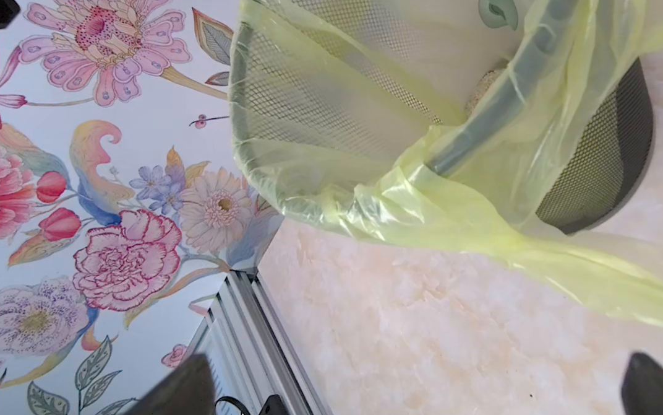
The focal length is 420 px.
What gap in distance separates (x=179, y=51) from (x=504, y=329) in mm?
478

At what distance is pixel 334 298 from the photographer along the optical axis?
22.27 inches

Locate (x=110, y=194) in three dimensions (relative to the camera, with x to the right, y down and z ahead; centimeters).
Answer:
(-27.5, -2.2, 60.8)

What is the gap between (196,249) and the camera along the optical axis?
0.717 m

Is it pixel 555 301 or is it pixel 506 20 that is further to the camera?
pixel 555 301

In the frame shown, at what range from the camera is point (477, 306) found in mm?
407

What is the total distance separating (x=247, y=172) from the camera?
243mm

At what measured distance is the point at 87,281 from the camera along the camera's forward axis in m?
0.663

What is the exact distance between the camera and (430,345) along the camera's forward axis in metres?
0.441

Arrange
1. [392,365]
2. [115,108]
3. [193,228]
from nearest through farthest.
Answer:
[392,365] → [115,108] → [193,228]

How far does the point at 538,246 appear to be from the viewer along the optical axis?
158 mm

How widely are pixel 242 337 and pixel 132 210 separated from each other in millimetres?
235

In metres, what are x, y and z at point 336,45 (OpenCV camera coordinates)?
(0.005, -0.115, 0.307)

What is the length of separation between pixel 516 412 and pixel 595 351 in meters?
0.089

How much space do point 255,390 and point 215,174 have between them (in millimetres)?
290

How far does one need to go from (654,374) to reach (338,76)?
0.273 metres

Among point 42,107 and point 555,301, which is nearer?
point 555,301

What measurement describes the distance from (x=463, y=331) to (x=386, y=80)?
0.802 feet

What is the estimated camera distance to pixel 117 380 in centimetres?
78.1

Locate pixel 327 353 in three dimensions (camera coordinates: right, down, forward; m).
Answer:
(0.002, 0.166, 0.556)

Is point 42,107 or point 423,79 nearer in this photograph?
point 423,79

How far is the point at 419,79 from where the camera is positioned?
345mm

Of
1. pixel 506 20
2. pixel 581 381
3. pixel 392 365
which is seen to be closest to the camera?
pixel 506 20
